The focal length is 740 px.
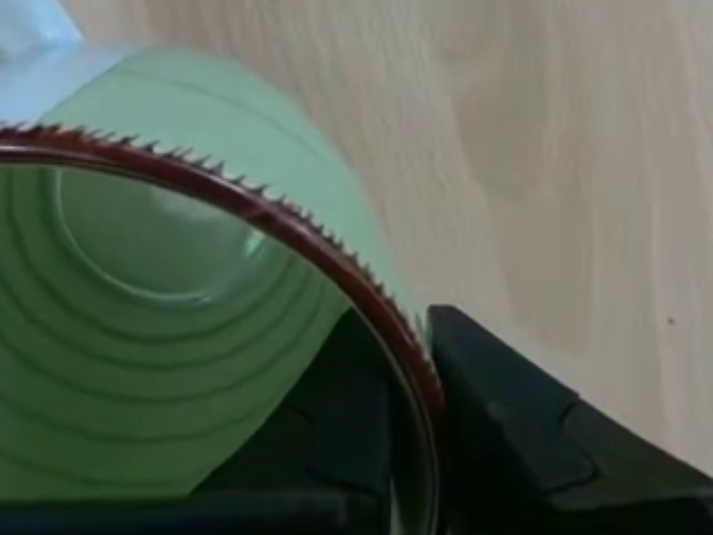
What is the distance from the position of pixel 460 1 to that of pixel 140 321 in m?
0.131

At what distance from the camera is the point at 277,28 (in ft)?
0.693

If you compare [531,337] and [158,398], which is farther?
[531,337]

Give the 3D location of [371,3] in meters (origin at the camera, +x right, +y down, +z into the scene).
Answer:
(0.004, -0.077, 0.210)

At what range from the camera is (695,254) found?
0.221 meters

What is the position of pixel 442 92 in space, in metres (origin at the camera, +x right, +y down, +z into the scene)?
(0.025, -0.051, 0.213)

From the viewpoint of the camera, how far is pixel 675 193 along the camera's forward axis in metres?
0.219

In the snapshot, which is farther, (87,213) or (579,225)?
(579,225)

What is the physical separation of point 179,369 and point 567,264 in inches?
4.96

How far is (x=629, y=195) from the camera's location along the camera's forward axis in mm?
218

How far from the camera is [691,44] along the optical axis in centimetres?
21.3

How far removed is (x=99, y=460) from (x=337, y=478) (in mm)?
83

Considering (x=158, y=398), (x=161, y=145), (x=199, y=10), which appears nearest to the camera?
(x=161, y=145)

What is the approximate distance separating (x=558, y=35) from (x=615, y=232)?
60 millimetres

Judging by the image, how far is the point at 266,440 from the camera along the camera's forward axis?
2.64 inches

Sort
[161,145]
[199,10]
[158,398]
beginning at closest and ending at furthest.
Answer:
1. [161,145]
2. [158,398]
3. [199,10]

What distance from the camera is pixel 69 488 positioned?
0.414 feet

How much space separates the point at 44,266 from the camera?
0.457 feet

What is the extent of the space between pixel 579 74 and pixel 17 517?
207mm

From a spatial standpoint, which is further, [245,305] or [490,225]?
[490,225]

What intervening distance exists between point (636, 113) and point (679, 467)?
17.1 centimetres

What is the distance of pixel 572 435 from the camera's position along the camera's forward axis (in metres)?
0.070

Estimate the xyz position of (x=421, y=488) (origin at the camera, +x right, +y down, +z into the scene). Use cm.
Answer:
(0.8, 2.5, 8.8)
